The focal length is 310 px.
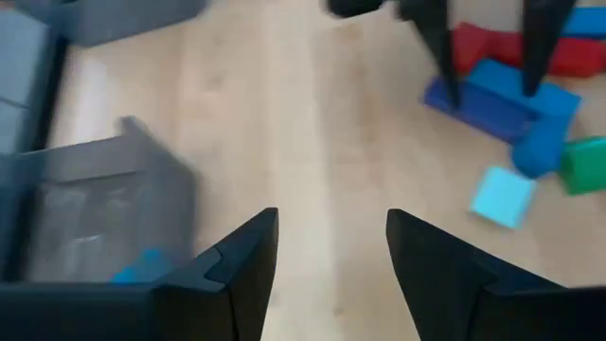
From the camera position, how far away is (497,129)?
0.745ft

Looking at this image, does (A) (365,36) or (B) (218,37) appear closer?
(A) (365,36)

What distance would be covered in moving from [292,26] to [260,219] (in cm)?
27.2

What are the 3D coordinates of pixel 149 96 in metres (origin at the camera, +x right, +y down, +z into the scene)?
(-0.166, -0.082, 0.324)

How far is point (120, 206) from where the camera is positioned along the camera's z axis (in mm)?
289

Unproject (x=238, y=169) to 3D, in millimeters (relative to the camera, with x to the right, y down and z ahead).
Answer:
(-61, -4, 276)

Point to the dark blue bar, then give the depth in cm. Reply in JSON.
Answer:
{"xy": [483, 108], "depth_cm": 23.3}

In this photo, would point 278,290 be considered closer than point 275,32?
Yes

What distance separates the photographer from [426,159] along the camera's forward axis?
0.799 ft

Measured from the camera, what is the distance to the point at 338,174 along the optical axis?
255 millimetres

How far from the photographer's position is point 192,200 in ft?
0.893

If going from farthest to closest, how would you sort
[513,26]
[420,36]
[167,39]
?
[167,39]
[513,26]
[420,36]

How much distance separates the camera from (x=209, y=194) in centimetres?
27.4

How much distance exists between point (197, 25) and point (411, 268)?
13.91 inches

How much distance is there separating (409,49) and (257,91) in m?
0.146

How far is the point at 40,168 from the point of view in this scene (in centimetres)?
29.3

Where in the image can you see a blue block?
[142,267]

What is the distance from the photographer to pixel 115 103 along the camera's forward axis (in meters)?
0.331

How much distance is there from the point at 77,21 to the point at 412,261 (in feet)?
1.382
